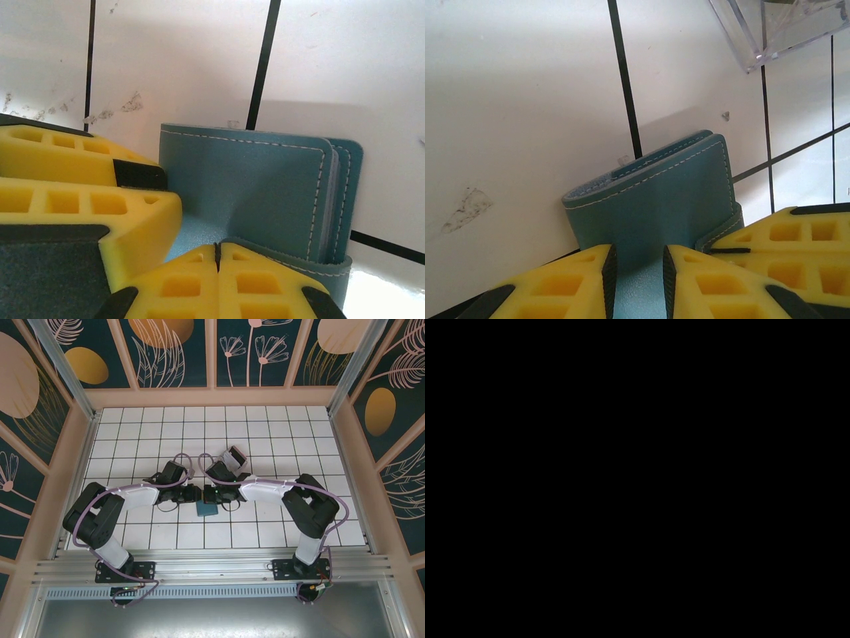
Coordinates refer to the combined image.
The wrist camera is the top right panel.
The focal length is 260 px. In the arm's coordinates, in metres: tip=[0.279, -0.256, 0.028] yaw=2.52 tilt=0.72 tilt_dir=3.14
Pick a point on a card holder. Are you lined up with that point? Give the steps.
Card holder: at (657, 199)
Spot straight below the gripper: (634, 253)
Offset right in the picture ≈ 0.009 m
Offset up in the picture ≈ 0.019 m
Picture right, in the arm's axes = (cos(yaw), sin(yaw)) = (cos(2.52), sin(2.52)) = (-0.813, 0.582)
Picture up, in the arm's axes = (-sin(yaw), cos(yaw)) = (-0.582, -0.813)
Move = offset right × picture right + offset up × picture up = 0.009 × (-0.813, 0.582) + 0.019 × (-0.582, -0.813) = (-0.018, -0.010) m
New position = tip + move = (0.279, -0.256) + (-0.018, -0.010) = (0.261, -0.266) m
Length of the move = √((-0.018)² + (-0.010)²) = 0.021 m
Lined up (within 0.02 m)? 0.021 ≥ 0.02, so no
